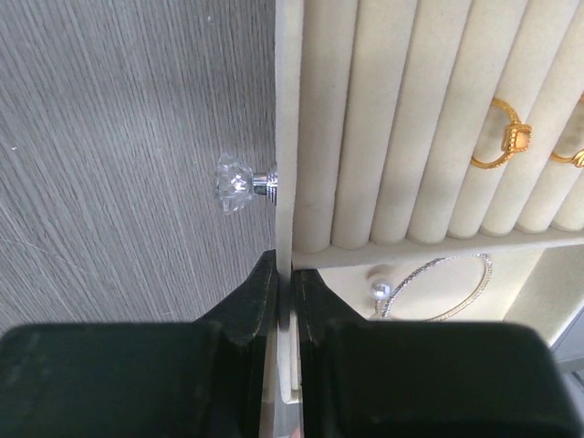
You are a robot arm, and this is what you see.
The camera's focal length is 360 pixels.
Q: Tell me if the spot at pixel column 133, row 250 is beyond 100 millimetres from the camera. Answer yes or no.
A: Yes
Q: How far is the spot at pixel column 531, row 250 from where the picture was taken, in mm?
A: Roughly 163 millimetres
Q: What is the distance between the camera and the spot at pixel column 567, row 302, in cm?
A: Roughly 16.6 centimetres
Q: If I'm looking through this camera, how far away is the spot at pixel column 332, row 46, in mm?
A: Roughly 89 millimetres
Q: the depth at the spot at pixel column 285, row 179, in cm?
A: Roughly 10.1 centimetres
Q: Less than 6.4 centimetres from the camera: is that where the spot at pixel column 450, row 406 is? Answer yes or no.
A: Yes
